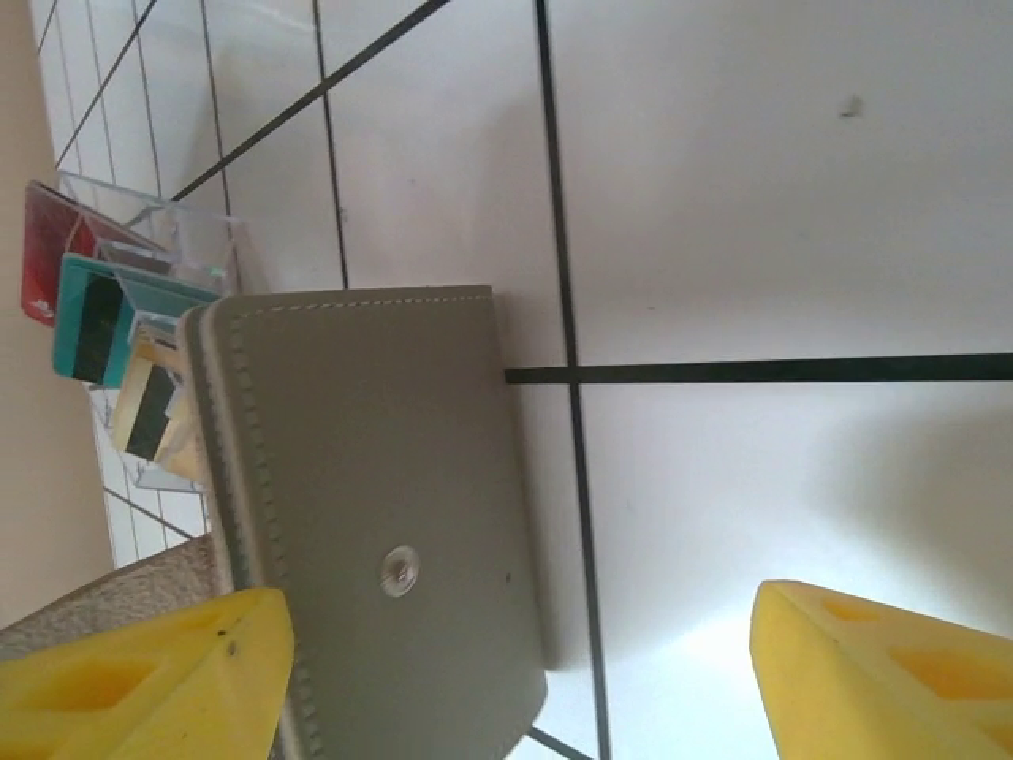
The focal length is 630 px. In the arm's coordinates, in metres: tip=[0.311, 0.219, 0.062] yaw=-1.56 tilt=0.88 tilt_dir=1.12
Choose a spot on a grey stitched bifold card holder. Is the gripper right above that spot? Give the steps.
Grey stitched bifold card holder: at (356, 475)
Spot straight below the gripper: (699, 535)
Offset right in the image ≈ -0.041 m
Offset up in the image ≈ 0.015 m
Image right, in the arm's axes = (cos(yaw), sin(yaw)) = (cos(-1.56), sin(-1.56)) = (0.011, -1.000)
Image up, in the arm's axes = (-sin(yaw), cos(yaw)) = (1.000, 0.011)
Move = offset right × image right + offset up × image up = -0.041 × (0.011, -1.000) + 0.015 × (1.000, 0.011) = (0.015, 0.041) m
Target = tip + move = (0.311, 0.219) + (0.015, 0.041) = (0.326, 0.260) m
Distance to move = √(0.015² + 0.041²) = 0.044 m
Lined up (within 0.02 m)? 0.044 ≥ 0.02, so no
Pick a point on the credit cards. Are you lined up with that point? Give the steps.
Credit cards: at (98, 325)
Spot straight below the gripper: (699, 535)
Offset right in the image ≈ -0.240 m
Offset up in the image ≈ 0.046 m
Image right, in the arm's axes = (cos(yaw), sin(yaw)) = (cos(-1.56), sin(-1.56)) = (0.011, -1.000)
Image up, in the arm's axes = (-sin(yaw), cos(yaw)) = (1.000, 0.011)
Move = offset right × image right + offset up × image up = -0.240 × (0.011, -1.000) + 0.046 × (1.000, 0.011) = (0.043, 0.241) m
Target = tip + move = (0.311, 0.219) + (0.043, 0.241) = (0.354, 0.460) m
Distance to move = √(0.043² + 0.241²) = 0.245 m
Lined up (within 0.02 m)? 0.245 ≥ 0.02, so no
